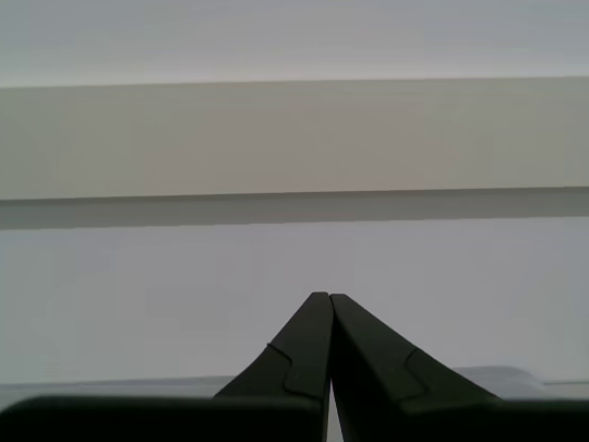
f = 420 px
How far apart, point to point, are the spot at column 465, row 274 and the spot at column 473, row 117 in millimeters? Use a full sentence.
The spot at column 465, row 274 and the spot at column 473, row 117 sit about 208mm from each other.

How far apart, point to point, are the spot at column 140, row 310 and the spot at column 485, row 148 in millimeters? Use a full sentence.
The spot at column 140, row 310 and the spot at column 485, row 148 sit about 455mm from each other.

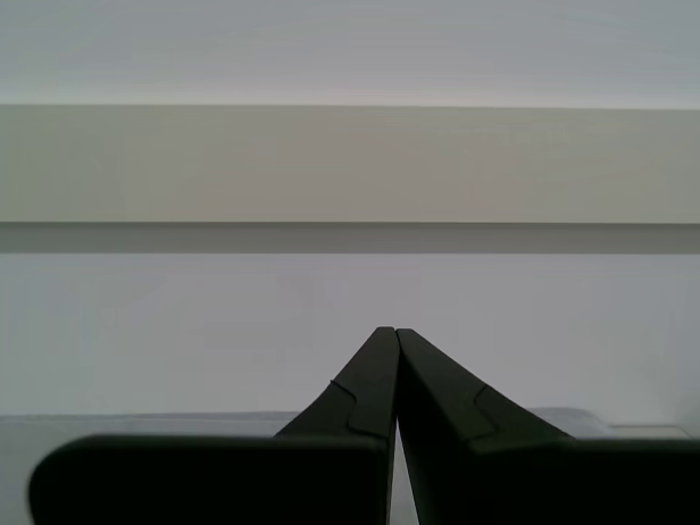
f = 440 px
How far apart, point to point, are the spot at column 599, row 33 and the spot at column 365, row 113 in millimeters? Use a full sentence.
The spot at column 599, row 33 and the spot at column 365, row 113 sit about 243mm from each other.

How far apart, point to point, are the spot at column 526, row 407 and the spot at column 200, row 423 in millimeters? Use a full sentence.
The spot at column 526, row 407 and the spot at column 200, row 423 sit about 440mm from each other.

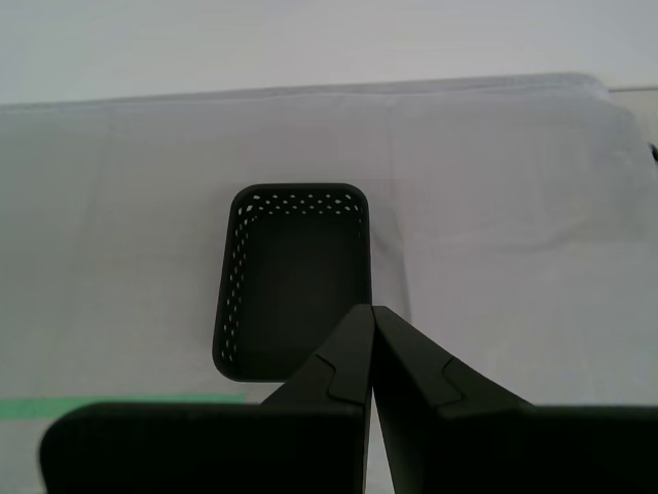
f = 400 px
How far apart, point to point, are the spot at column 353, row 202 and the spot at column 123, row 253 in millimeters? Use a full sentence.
The spot at column 353, row 202 and the spot at column 123, row 253 sit about 257mm from each other.

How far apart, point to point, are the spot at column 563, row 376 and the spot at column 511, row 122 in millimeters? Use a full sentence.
The spot at column 563, row 376 and the spot at column 511, row 122 sit about 301mm from each other.

